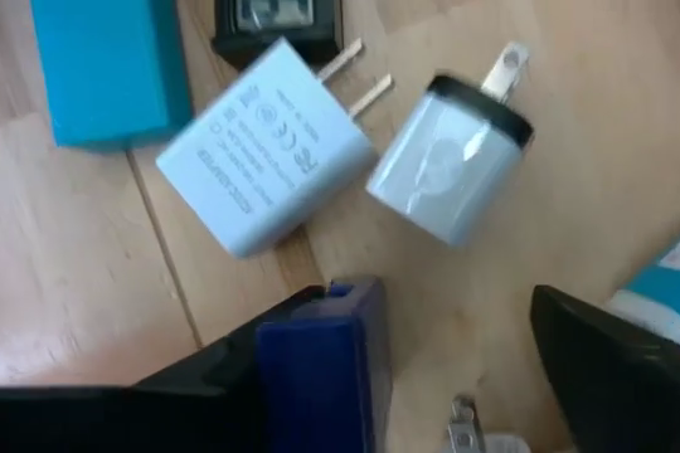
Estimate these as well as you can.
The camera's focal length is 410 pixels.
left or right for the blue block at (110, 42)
left
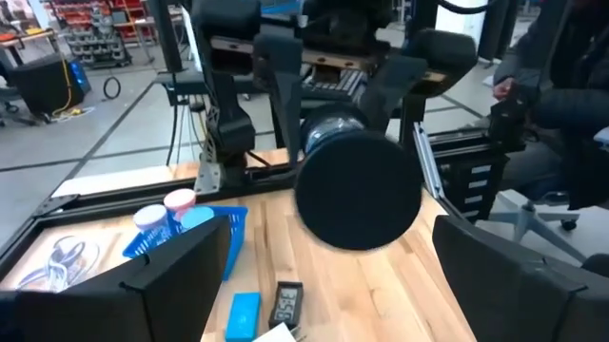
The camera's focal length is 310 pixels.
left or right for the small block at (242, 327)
left
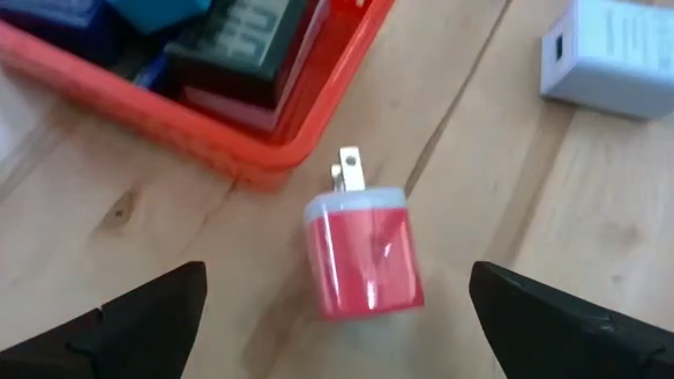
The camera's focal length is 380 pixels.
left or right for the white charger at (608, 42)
right
